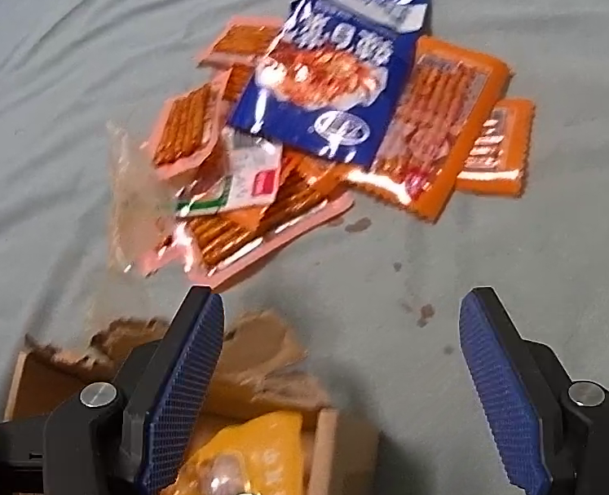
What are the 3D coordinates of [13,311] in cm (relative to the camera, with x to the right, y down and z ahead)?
(-22.0, 5.5, 33.7)

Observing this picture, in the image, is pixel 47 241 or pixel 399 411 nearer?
pixel 399 411

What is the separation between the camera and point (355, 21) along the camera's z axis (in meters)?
0.297

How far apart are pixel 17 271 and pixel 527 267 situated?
14.06 inches

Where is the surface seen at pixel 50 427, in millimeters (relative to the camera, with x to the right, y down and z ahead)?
(-42, 31, 73)

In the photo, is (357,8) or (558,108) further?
(357,8)

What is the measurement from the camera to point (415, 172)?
10.34 inches

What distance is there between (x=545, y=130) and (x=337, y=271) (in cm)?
13.9

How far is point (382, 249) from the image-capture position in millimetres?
258

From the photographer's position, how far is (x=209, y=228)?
295mm

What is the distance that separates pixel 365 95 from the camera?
0.918 feet

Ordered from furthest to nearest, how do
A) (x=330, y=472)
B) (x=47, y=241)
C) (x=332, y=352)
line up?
1. (x=47, y=241)
2. (x=332, y=352)
3. (x=330, y=472)

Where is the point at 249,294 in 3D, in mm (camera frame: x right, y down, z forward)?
(-30, 26, 274)

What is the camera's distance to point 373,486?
0.207m

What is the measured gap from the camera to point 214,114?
0.326 metres

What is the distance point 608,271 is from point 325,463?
0.154 m

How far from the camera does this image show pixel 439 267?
24.3 cm

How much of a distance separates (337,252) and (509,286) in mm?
90

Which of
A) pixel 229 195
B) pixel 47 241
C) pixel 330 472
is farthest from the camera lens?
pixel 47 241

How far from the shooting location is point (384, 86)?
280 millimetres

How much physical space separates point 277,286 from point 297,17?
0.173 metres

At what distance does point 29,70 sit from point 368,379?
0.529 metres

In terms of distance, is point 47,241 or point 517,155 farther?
point 47,241
